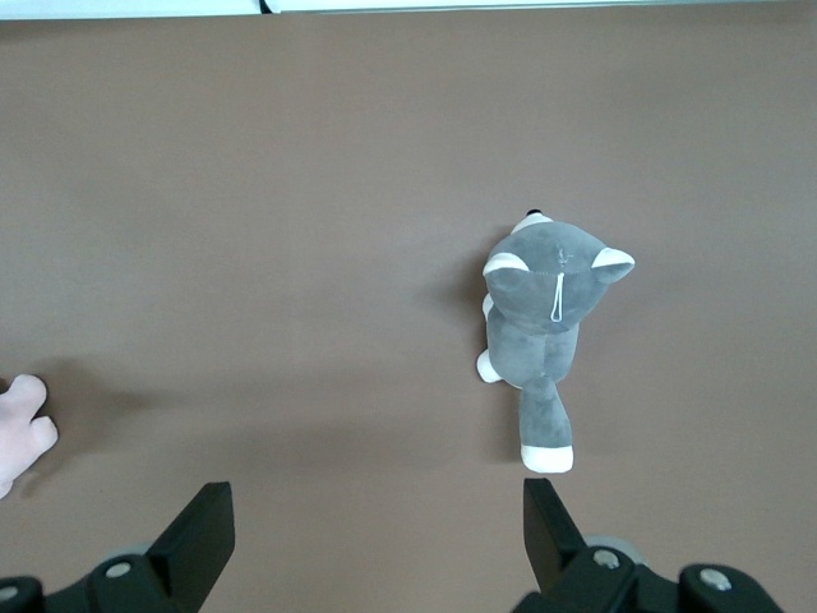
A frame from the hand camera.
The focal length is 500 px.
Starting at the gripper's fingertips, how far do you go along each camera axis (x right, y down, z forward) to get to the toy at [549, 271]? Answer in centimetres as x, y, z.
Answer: (13.7, -9.4, 29.0)
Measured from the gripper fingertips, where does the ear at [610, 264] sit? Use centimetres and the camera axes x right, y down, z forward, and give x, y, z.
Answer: (19.3, -10.0, 28.8)
